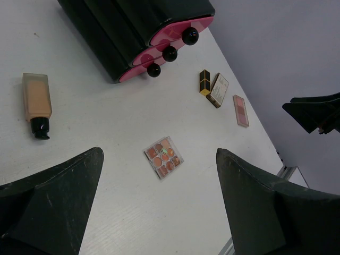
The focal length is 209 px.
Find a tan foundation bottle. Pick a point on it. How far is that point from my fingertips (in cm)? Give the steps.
Where the fingertips would meet: at (158, 153), depth: about 14.9 cm
Tan foundation bottle: at (38, 101), depth: about 29.9 cm
Forward = object depth - fingertip depth = 29.9 - 14.9 = 15.0 cm
Right of the fingertips: about -18.0 cm
Down from the fingertips: about -5.8 cm
Total distance = sqrt(forward^2 + right^2 + down^2) = sqrt(15.0^2 + (-18.0)^2 + (-5.8)^2) = 24.1 cm
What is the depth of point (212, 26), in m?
0.811
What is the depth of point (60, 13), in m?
0.407
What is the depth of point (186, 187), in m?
0.441
